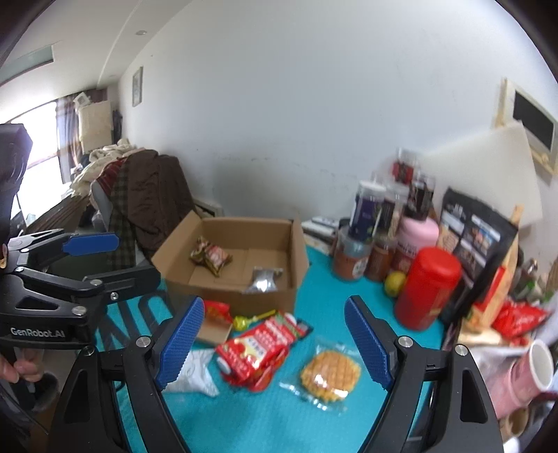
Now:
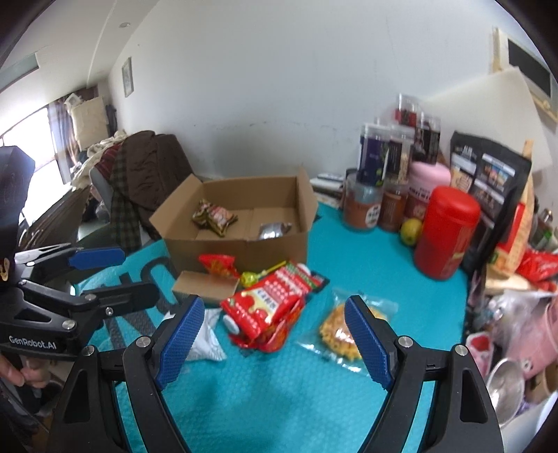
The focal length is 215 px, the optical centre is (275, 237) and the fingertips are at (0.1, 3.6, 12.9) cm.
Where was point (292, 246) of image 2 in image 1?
[282, 299]
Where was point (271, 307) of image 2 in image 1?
[259, 354]
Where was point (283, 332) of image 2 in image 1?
[268, 375]
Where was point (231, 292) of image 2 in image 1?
[224, 336]
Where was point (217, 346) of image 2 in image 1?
[210, 382]
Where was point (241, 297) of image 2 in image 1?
[234, 344]
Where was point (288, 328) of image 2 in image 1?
[273, 372]
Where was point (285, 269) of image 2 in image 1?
[274, 320]
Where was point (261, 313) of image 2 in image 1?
[250, 359]
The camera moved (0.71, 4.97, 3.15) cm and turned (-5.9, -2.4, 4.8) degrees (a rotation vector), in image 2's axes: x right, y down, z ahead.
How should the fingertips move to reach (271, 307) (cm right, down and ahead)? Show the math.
Same point in image 1: (259, 354)
Lens distortion: too large to triangulate
Depth: about 24.9 cm
Right of the camera: about -0.4 cm
Down from the camera: about 8.5 cm
Offset = (right, down, depth) - fingertips = (-0.4, 8.5, 24.9) - (0.1, 3.6, 12.9) = (-0.5, 4.9, 12.0) cm
Between the fingers? no
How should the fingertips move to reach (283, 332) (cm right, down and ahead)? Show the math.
Same point in image 1: (268, 375)
Lens distortion: too large to triangulate
Depth: about 23.2 cm
Right of the camera: about 0.9 cm
Down from the camera: about 10.9 cm
Offset = (right, down, depth) - fingertips = (0.9, 10.9, 23.2) - (0.1, 3.6, 12.9) = (0.8, 7.3, 10.3) cm
Between the fingers? no
